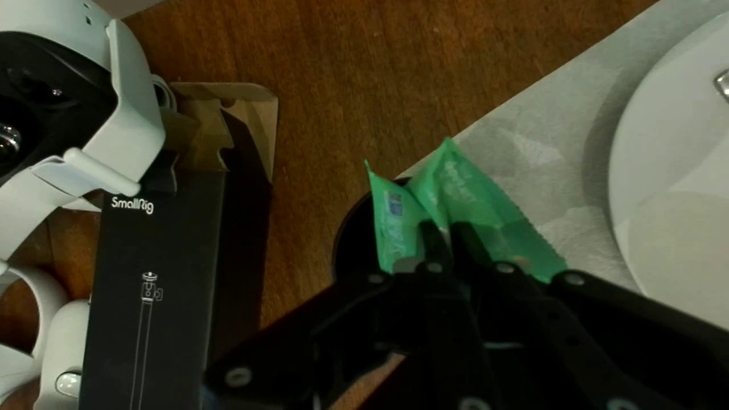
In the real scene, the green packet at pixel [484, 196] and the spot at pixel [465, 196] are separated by 0.008 m, point to point.
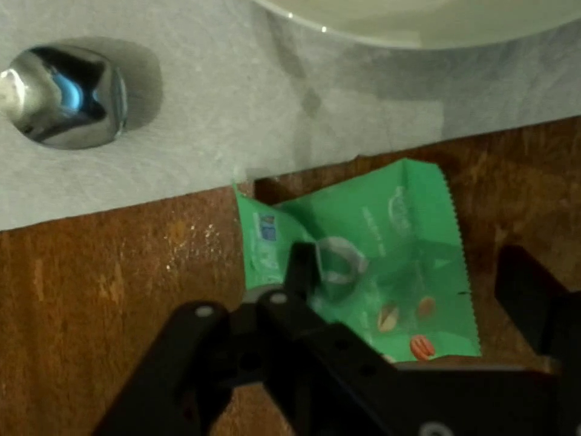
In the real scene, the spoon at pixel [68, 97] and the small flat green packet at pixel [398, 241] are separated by 0.125 m, point to point.
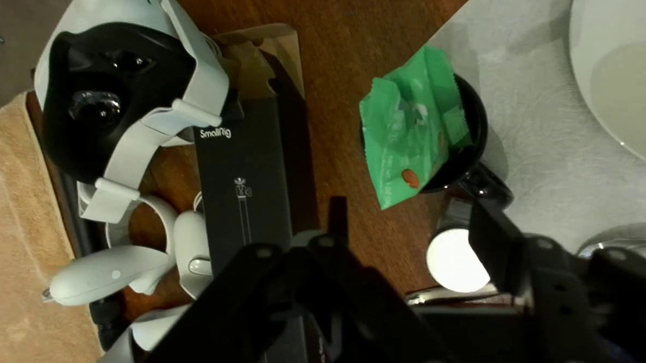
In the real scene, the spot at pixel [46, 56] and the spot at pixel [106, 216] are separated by 0.153 m, point to point.
